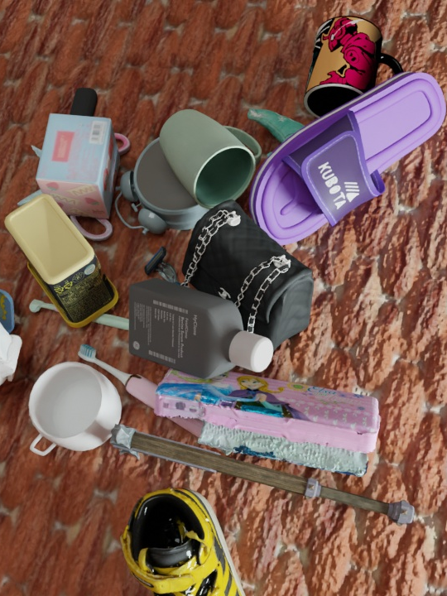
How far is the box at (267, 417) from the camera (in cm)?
80.8
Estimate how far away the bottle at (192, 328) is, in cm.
81.3
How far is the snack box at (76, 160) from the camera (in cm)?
93.9
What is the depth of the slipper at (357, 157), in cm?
85.9
